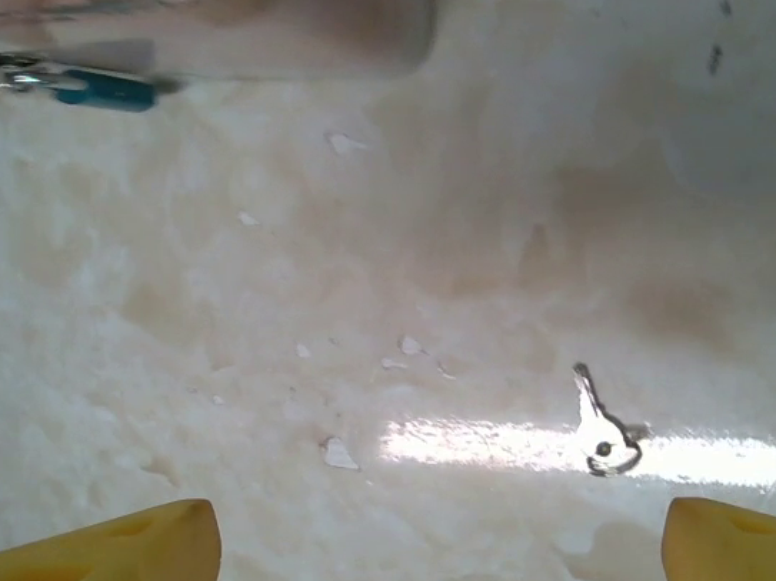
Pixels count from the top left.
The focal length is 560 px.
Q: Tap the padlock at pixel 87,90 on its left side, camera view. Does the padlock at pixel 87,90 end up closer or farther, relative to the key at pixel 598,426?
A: closer
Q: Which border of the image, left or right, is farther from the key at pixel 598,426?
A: left
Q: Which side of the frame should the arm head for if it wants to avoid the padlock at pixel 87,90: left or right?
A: right
